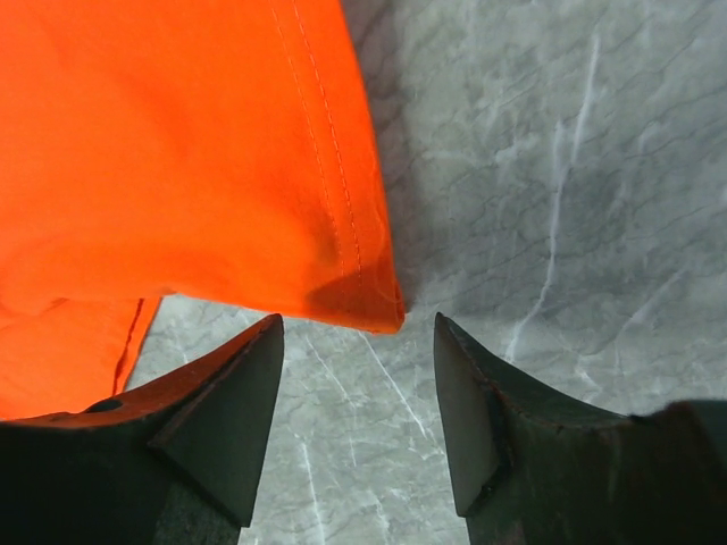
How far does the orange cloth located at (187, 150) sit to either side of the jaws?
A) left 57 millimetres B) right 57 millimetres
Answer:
A
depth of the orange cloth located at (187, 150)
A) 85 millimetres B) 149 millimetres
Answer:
B
